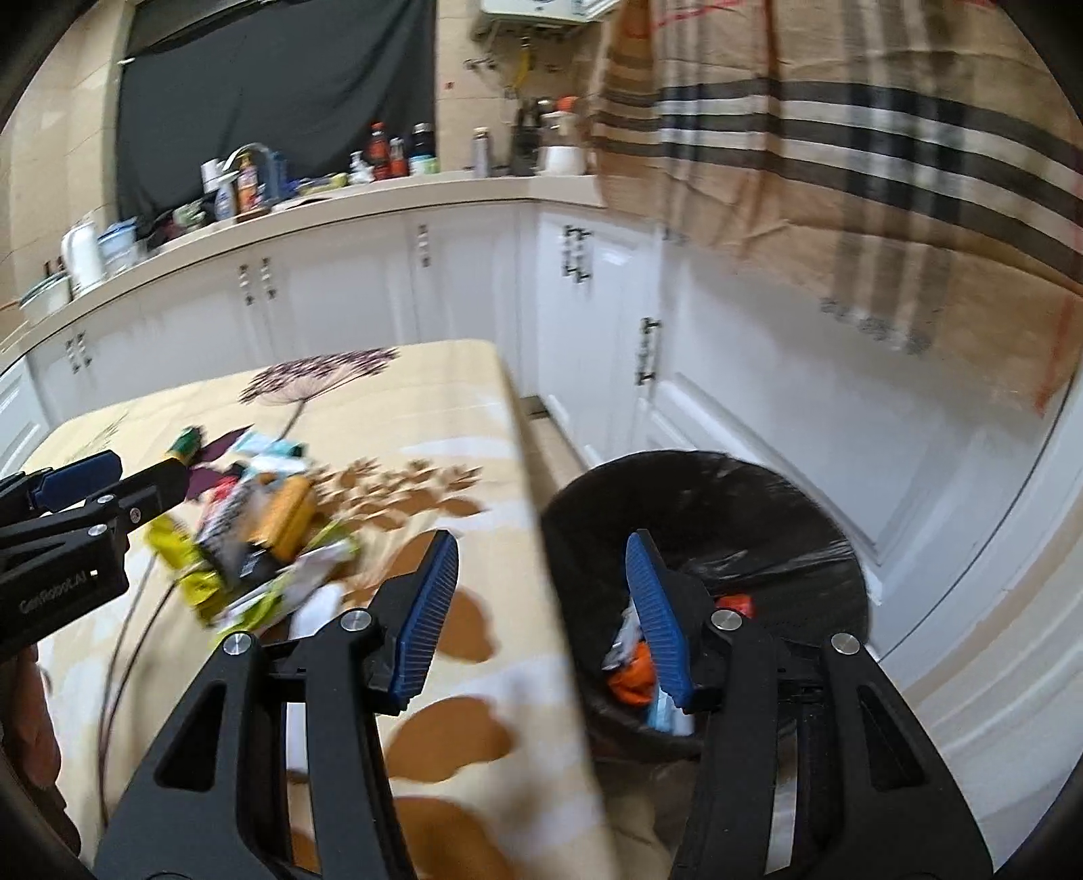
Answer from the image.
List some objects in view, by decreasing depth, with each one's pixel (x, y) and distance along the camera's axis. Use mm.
1. red sauce bottle: [399, 165]; 1294 mm
2. red sauce bottle: [378, 147]; 1220 mm
3. silver faucet: [273, 194]; 1080 mm
4. white cabinet: [465, 263]; 1056 mm
5. white cabinet: [334, 288]; 967 mm
6. white cabinet: [597, 277]; 793 mm
7. black trash bin: [737, 526]; 374 mm
8. orange package: [633, 684]; 292 mm

